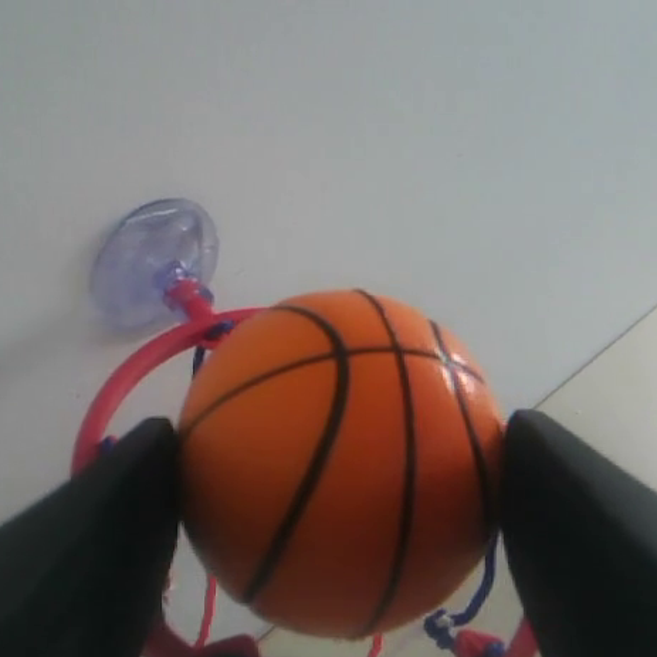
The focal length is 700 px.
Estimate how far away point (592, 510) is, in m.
0.086
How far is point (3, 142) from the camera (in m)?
0.139
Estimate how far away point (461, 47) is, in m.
0.236
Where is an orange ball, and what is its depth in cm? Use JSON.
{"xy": [341, 461], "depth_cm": 10.1}
